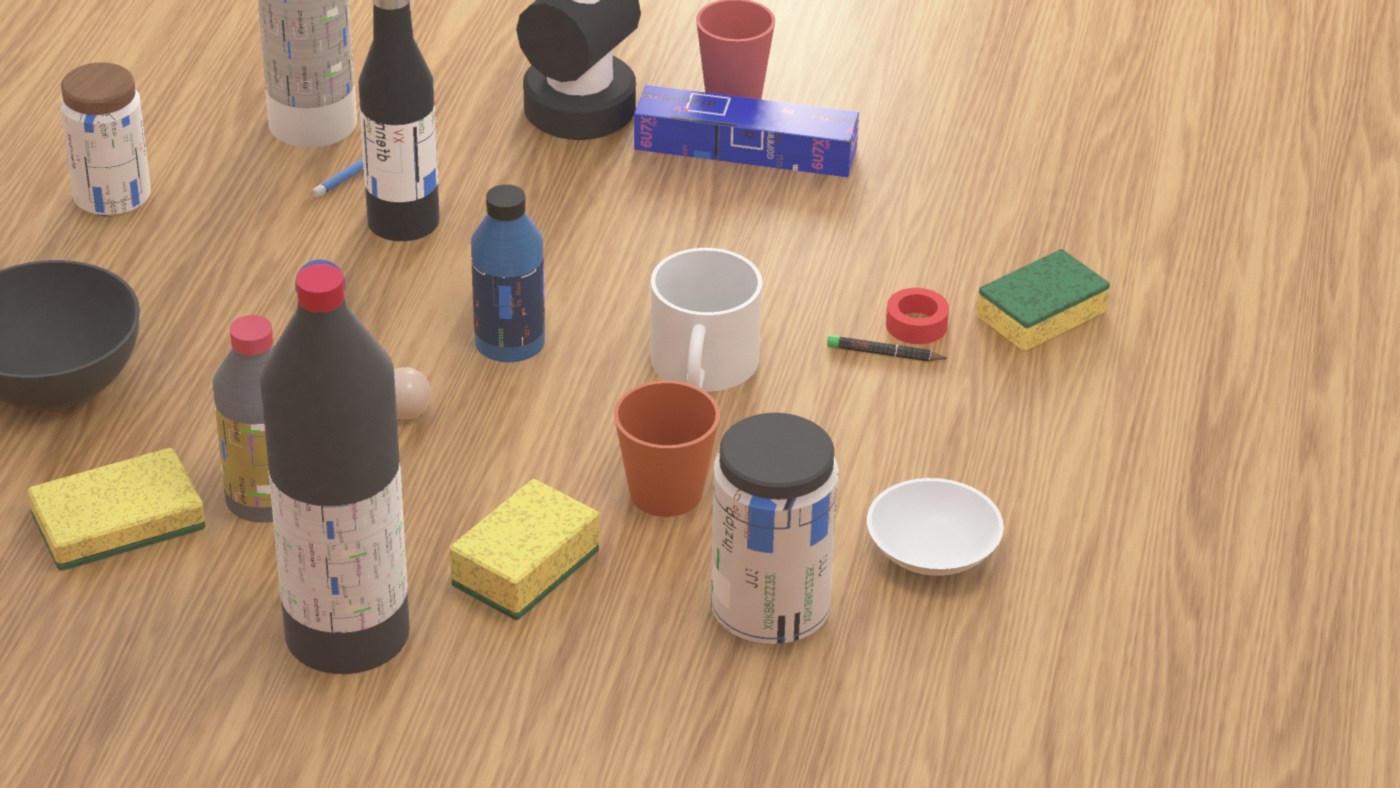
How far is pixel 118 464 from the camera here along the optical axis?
2.258 meters

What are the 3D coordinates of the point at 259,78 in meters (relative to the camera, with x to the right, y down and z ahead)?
(-0.388, -0.278, 2.703)

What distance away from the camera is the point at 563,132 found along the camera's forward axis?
2.630m

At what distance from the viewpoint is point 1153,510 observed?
7.464 feet

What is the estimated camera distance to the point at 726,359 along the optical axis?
2.359 metres

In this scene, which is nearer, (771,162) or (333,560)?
(333,560)

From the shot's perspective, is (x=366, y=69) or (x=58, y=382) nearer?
(x=58, y=382)

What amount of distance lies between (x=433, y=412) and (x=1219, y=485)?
0.598 meters

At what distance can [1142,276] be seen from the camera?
8.198 feet

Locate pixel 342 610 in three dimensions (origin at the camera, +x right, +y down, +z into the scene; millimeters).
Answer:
(-244, 148, 2089)

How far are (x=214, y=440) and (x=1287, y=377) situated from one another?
832mm

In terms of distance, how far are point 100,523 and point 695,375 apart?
0.455m

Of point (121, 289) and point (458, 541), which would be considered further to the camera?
point (121, 289)

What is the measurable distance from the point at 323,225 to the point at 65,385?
324 millimetres

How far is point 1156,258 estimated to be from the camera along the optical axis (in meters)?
2.518

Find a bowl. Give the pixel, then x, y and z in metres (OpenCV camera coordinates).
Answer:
(63, 332), at (-0.498, -0.048, 2.399)

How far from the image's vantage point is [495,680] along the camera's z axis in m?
2.126

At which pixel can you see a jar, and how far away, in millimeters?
(104, 139), 2485 millimeters

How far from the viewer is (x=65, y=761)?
205.9cm
